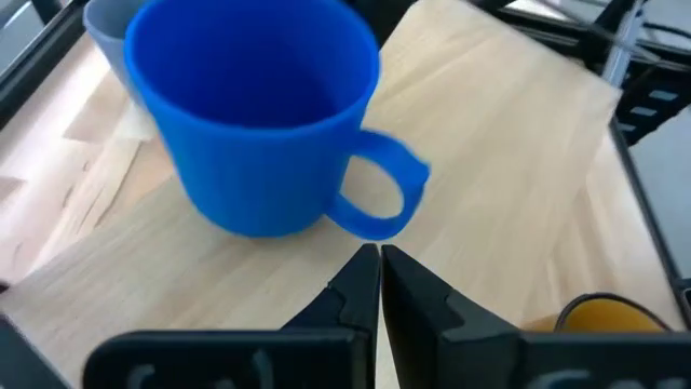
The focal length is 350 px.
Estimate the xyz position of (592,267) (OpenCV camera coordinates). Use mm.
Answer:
(295, 84, 419)

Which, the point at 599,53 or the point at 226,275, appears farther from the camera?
the point at 599,53

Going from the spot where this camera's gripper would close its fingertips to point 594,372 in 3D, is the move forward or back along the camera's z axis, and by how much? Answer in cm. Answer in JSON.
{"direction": "back", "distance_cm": 7.4}

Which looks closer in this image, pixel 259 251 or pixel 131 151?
pixel 259 251

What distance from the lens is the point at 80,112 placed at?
420 mm

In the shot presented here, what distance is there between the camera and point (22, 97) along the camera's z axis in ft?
1.331

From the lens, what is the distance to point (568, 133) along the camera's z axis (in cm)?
31.2

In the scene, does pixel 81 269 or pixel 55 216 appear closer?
pixel 81 269

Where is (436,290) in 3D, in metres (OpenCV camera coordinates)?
(0.019, 0.019, 0.074)

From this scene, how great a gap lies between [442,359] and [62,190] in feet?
1.452

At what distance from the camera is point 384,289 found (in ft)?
0.301

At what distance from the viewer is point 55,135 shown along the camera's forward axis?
0.398m

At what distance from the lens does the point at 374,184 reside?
248mm

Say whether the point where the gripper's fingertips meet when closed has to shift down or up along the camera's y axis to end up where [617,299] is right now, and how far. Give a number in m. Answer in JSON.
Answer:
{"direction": "down", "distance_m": 0.059}

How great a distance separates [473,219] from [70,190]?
40.0cm

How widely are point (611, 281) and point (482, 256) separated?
0.969 feet

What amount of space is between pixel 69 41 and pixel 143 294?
18.53 inches

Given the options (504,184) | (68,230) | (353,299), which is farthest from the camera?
(68,230)

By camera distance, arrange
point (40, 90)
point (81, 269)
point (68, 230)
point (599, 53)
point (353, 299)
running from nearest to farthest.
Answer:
point (353, 299) → point (81, 269) → point (68, 230) → point (40, 90) → point (599, 53)

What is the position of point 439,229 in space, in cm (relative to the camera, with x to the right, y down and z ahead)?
(6.2, 2.1, 23.6)

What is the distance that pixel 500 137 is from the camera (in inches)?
11.65

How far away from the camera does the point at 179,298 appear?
18.2cm

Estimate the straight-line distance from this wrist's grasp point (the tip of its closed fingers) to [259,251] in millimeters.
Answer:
114

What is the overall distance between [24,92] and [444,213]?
0.495m

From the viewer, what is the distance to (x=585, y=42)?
0.583m

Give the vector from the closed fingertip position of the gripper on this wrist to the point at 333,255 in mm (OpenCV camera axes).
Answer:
(-19, 16, 103)

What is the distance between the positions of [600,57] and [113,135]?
29.16 inches
